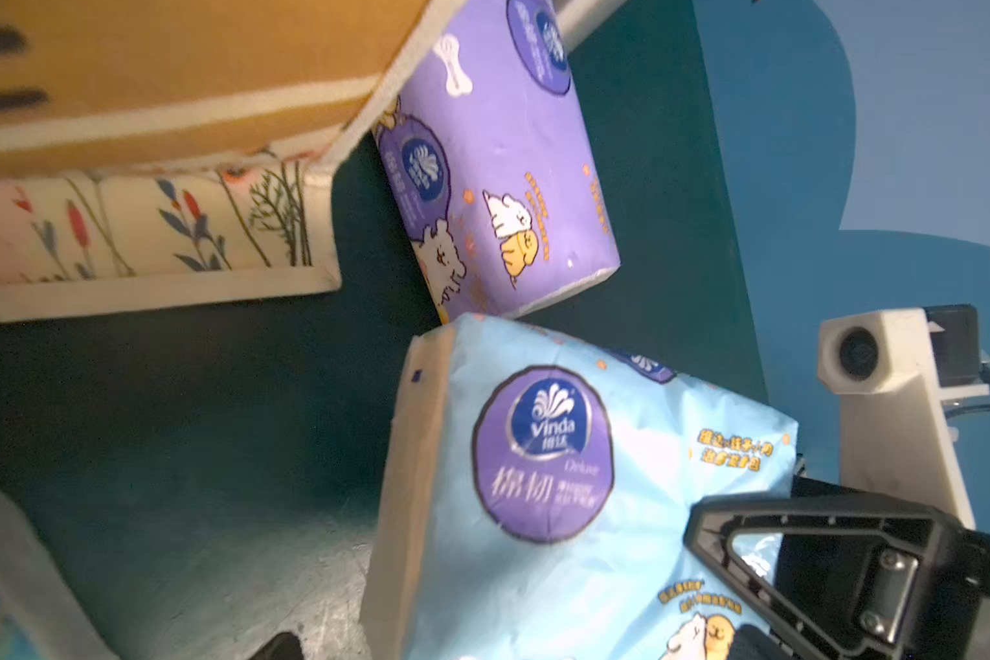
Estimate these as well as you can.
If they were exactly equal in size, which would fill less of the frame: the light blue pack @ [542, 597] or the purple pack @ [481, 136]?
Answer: the purple pack
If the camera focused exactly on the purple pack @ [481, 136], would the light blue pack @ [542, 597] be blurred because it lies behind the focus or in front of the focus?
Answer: in front of the focus
